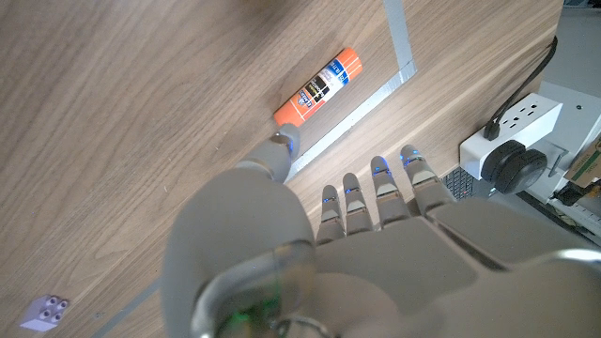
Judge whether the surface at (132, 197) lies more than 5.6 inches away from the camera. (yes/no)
Yes.
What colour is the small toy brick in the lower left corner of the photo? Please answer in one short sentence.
The small toy brick is light purple.
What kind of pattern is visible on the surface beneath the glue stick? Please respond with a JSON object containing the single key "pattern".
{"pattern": "wood grain"}
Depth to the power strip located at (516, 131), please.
~13.6 inches.
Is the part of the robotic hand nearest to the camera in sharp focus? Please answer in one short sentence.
No, the part of the robotic hand nearest to the camera is blurred.
